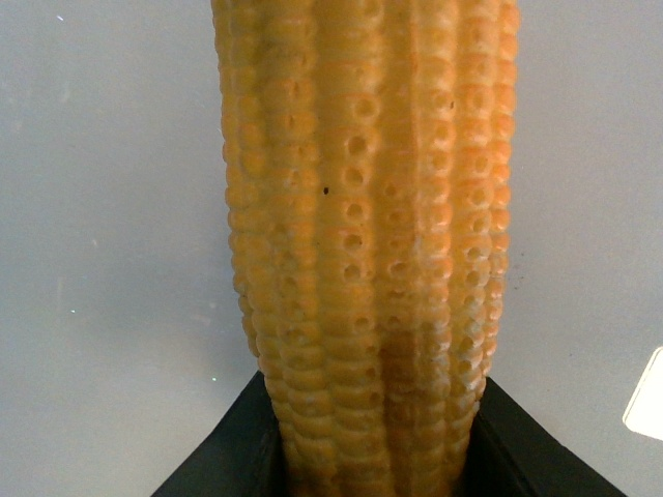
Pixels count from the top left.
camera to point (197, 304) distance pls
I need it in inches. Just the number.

5.0

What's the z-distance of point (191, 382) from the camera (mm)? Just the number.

130

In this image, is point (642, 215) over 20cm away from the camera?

Nope

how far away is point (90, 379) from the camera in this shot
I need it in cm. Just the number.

13.3

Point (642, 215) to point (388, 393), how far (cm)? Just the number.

9.5

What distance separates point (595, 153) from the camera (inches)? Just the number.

4.3

